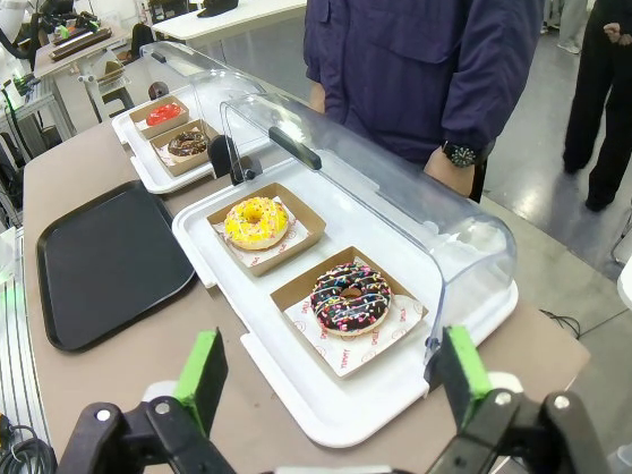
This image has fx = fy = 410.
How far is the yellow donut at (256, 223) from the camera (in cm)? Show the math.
Real span ~ 9.2 cm
Opposite edges: (224, 223), (287, 223)
Span in the image = 287 - 224 = 63 px
Distance from the camera = focal length * real span / span in the image = 410 * 9.2 / 63 = 59.9 cm
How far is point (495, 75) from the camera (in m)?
0.503
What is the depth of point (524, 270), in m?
1.374
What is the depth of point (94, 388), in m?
0.446
